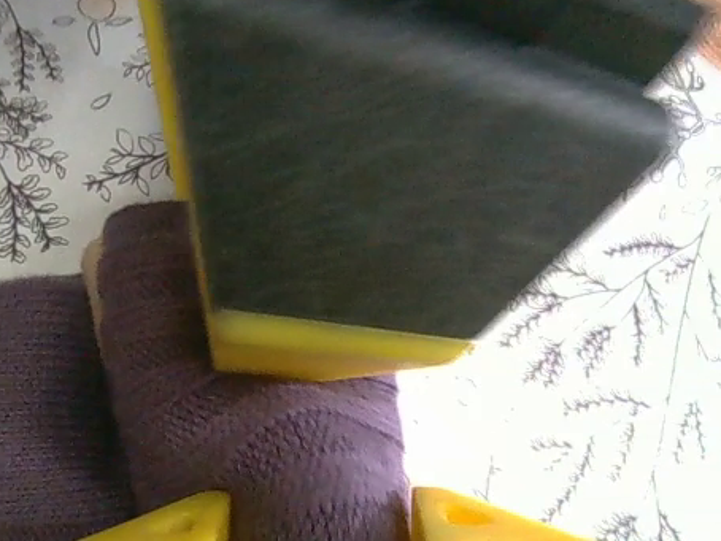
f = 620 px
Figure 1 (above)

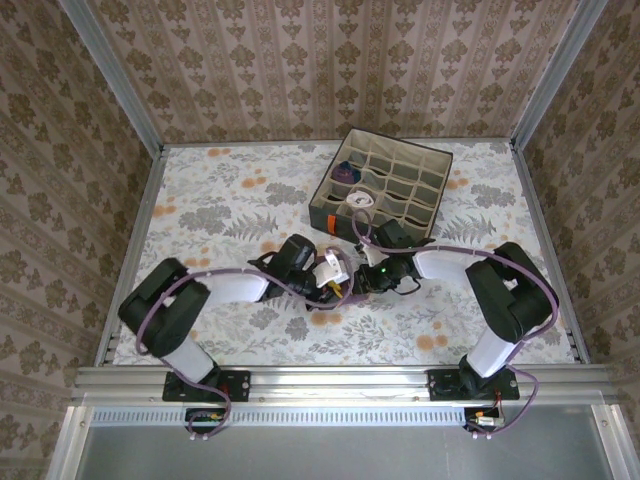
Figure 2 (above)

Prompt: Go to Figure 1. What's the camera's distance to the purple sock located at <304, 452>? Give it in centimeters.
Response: around 8.7 cm

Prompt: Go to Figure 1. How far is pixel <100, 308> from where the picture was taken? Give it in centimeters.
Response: around 11.0 cm

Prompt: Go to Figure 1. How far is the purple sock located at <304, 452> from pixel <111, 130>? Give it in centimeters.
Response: around 9.2 cm

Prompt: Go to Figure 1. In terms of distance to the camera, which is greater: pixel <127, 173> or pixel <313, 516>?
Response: pixel <127, 173>

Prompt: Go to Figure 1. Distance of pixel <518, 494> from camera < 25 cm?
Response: yes

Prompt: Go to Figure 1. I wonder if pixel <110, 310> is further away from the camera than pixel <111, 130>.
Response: no

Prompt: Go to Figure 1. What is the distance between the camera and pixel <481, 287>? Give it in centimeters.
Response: around 7.7 cm

